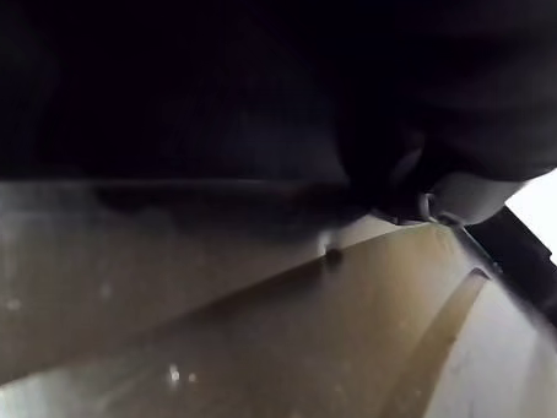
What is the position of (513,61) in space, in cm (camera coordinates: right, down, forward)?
(4.0, -2.5, 7.1)

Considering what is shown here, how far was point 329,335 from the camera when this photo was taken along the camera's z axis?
9.6 cm

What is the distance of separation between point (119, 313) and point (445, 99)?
75 millimetres

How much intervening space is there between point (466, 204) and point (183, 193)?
0.08 m

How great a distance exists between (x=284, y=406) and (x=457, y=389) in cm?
7.2

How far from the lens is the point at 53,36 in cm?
6.0

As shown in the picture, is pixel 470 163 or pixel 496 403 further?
pixel 496 403

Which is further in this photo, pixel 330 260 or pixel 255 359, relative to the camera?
pixel 330 260

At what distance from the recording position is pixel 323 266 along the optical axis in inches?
4.25

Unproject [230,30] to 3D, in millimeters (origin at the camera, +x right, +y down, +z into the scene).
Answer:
(-10, -36, 81)

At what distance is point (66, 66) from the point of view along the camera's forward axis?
0.06 metres

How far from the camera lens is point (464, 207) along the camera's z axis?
111mm

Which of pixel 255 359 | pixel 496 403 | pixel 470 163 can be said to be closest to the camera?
pixel 255 359

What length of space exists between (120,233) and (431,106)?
68mm

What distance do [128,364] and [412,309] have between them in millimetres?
101

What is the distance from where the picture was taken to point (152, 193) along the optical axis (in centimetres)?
7.5

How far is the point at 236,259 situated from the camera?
0.08 m

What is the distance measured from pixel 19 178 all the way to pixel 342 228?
0.09 metres

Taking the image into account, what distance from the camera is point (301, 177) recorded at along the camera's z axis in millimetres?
105

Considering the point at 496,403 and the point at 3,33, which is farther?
the point at 496,403

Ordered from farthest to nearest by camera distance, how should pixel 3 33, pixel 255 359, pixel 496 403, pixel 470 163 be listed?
pixel 496 403
pixel 470 163
pixel 255 359
pixel 3 33

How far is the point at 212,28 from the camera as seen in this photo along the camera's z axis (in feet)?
0.26

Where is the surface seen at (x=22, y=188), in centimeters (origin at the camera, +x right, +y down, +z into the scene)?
(-4.0, -0.3, 5.8)
